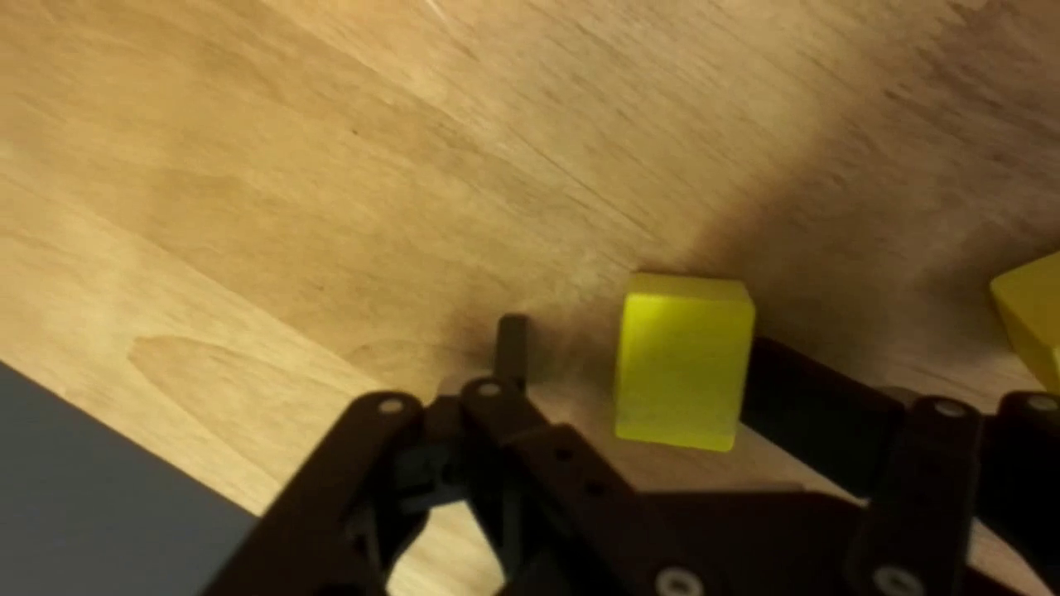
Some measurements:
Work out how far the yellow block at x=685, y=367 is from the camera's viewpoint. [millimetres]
137 millimeters
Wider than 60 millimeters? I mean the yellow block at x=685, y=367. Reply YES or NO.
NO
